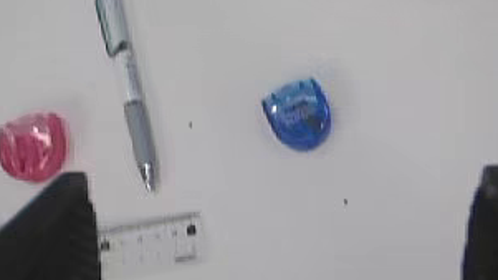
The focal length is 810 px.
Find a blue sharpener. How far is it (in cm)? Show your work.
Position in the image: (298, 113)
Opposite edges: (285, 85), (315, 146)
Size in pixels = √((315 − 285)² + (146 − 85)²) = 68 px
Actual size ≈ 4.0 cm
Distance = focal length × actual size / size in pixels = 810 × 4.0 / 68 = 47.6 cm
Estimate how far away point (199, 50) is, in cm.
51.1
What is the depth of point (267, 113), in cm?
47.9
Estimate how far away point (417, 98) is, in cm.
48.8
